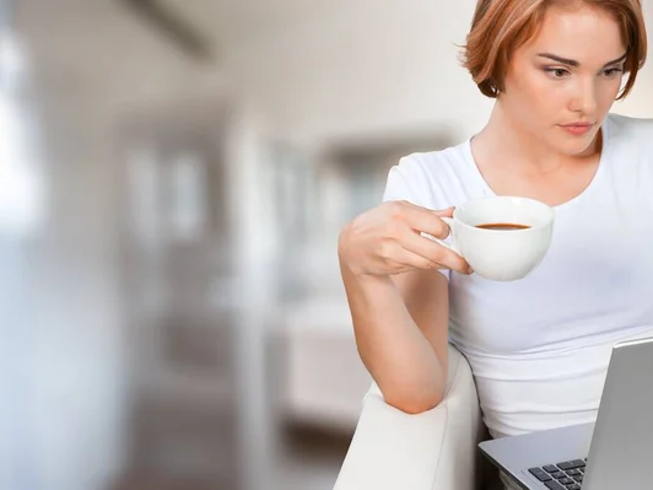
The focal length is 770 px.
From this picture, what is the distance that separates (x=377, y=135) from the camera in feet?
8.23

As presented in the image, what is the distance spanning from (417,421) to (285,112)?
193 centimetres

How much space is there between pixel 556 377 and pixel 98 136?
2266 millimetres

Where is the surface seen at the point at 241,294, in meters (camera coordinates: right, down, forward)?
(-0.32, 0.18, 2.85)

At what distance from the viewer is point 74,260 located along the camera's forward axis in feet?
9.32

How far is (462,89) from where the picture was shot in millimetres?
2218

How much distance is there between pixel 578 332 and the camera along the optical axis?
1.06 m

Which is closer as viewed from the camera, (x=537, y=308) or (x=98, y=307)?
(x=537, y=308)

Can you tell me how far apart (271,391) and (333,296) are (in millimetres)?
418

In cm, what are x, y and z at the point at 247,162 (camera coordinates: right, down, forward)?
(-29, -30, 283)

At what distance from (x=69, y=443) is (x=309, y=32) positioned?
1626mm

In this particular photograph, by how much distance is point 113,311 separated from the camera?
2.89 meters

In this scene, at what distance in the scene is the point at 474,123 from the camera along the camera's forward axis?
2128 millimetres

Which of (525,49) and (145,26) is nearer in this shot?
(525,49)

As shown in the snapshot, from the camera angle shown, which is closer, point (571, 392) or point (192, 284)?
point (571, 392)

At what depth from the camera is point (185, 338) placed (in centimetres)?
292

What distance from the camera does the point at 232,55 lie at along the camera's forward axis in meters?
2.80

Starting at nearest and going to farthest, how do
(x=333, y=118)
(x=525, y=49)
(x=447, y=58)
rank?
(x=525, y=49) < (x=447, y=58) < (x=333, y=118)

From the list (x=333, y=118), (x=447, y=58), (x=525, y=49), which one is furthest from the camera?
(x=333, y=118)

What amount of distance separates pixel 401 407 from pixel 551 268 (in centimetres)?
29

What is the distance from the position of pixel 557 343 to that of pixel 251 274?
6.17ft

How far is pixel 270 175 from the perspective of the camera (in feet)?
9.21

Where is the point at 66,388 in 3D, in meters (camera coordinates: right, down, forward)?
(-0.91, 0.51, 2.71)
